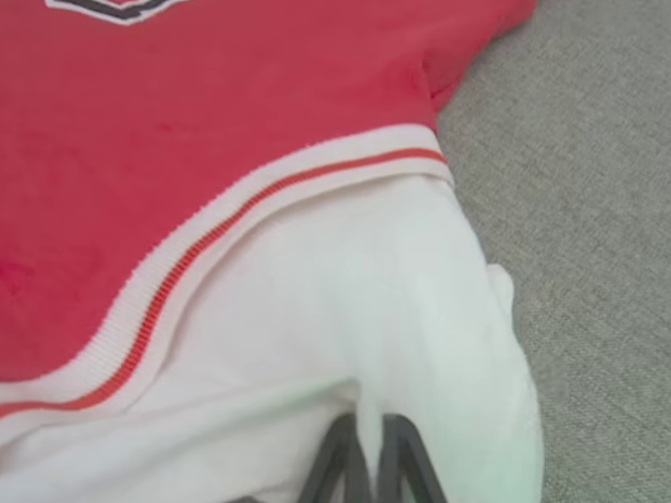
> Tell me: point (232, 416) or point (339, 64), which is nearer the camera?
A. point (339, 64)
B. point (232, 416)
B. point (232, 416)
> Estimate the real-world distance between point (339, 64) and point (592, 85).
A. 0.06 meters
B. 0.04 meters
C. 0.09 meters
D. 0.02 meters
C. 0.09 meters
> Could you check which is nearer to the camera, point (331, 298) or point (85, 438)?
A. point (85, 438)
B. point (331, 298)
A. point (85, 438)
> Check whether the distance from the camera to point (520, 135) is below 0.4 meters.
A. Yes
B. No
A. Yes
